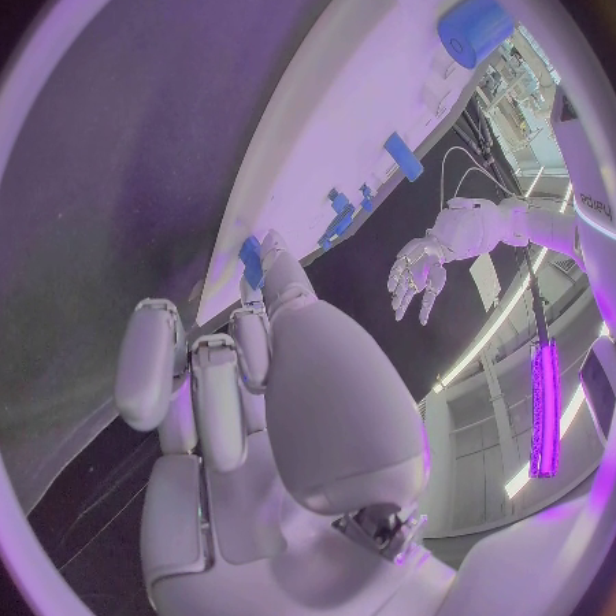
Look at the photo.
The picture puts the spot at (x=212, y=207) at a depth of 78 mm.
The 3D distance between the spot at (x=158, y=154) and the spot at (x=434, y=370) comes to 1406 mm.
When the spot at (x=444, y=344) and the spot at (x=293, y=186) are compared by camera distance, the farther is the spot at (x=444, y=344).
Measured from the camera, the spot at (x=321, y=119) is 61 mm away.
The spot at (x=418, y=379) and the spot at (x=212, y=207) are 1333 mm apart.
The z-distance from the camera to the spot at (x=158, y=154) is 38 mm.
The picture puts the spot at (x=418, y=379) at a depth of 1071 mm.
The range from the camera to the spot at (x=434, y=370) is 1050 mm.
